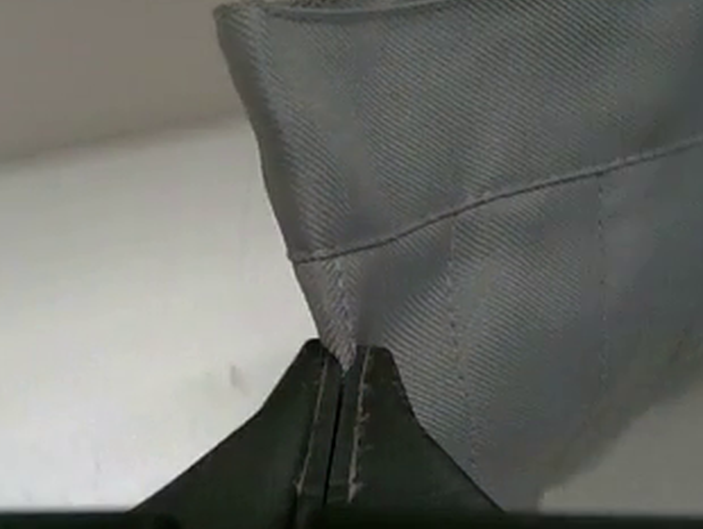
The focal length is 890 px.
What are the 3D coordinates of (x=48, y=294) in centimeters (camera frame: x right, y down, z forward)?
(-17.2, 1.7, 51.2)

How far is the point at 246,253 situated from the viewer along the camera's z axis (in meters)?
0.546

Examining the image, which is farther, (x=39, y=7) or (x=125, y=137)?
(x=125, y=137)

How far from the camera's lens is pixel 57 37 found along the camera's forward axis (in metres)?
0.479

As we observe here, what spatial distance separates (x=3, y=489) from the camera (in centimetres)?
46.0

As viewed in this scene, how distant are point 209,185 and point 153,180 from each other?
3.5 cm

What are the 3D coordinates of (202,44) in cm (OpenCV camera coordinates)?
(-8.7, -12.9, 52.4)

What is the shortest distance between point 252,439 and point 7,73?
0.443 metres

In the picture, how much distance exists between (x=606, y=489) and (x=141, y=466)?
0.263 metres

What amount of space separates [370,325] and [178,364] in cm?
37.2

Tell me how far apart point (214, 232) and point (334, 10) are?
1.354 ft

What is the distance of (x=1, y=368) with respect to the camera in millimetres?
488

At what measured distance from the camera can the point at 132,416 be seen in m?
0.488

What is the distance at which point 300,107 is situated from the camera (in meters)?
0.141

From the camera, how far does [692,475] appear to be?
526 mm

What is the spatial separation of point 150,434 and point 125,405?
22 millimetres

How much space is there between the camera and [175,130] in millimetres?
577

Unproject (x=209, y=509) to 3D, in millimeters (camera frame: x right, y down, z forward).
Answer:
(-13, 22, 80)

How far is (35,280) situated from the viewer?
514mm
